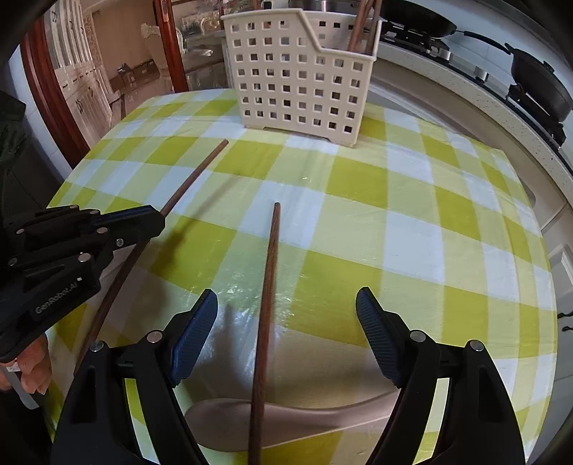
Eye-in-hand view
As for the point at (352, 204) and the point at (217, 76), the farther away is the point at (217, 76).
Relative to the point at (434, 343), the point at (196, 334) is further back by 2.0 centimeters.
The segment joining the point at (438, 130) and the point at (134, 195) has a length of 43.6 centimeters.
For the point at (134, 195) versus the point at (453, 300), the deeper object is the point at (134, 195).
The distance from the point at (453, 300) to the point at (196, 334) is 17.6 centimeters.
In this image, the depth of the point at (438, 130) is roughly 26.5 centimeters.
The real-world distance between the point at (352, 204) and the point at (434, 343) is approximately 13.5 centimeters.
